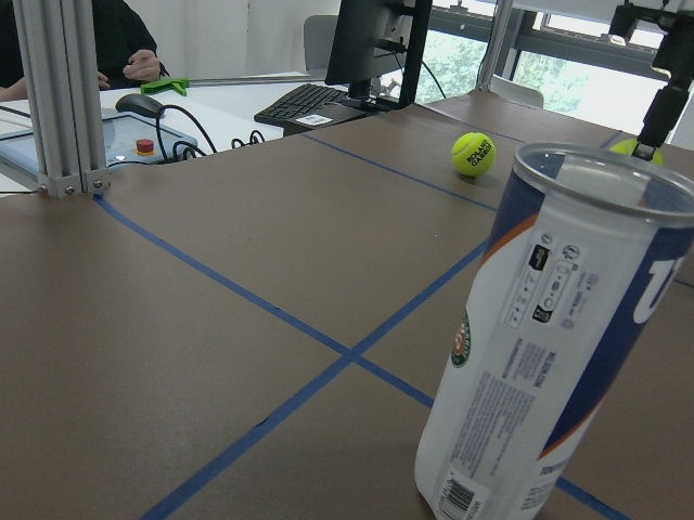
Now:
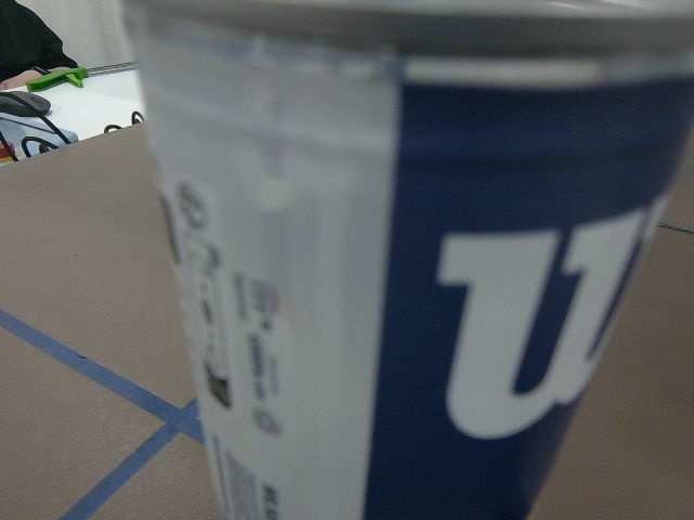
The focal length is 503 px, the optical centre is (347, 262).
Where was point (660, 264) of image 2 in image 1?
[678, 308]
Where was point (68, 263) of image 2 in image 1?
[247, 245]
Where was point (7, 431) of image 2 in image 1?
[243, 345]
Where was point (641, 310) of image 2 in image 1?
[660, 337]
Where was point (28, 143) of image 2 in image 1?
[178, 145]
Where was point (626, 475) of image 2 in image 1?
[641, 430]
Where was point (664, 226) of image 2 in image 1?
[683, 282]
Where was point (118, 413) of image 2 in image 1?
[311, 345]
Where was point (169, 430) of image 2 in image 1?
[345, 360]
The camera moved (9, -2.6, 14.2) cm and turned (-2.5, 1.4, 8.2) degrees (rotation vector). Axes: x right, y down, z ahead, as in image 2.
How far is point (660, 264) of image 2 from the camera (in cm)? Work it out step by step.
In image 1: (678, 308)
Lens distortion: small
With the camera's turn undone = (678, 308) rotated by (2.5, -1.4, -8.2) degrees = (662, 240)
Disparity in y = 240 - 264 = -24 px
Pixels from centre = 240 - 262 = -22 px
Depth = (focal length * move down - pixels from centre * move ahead) / disparity = (503 * (-2.6) - (-22) * 14.2) / (-24) = (-1307.8 - (-312.4)) / (-24) = -995.4 / (-24) = 41.5 cm
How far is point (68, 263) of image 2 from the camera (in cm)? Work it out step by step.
In image 1: (247, 245)
Lens distortion: small
With the camera's turn undone = (247, 245) rotated by (2.5, -1.4, -8.2) degrees = (231, 238)
Disparity in x = 231 - 68 = 163 px
Pixels from centre = 231 - 347 = -116 px
Depth = (focal length * move right - pixels from centre * move ahead) / disparity = (503 * 9 - (-116) * 14.2) / 163 = (4527 - (-1647.2)) / 163 = 6174.2 / 163 = 37.9 cm
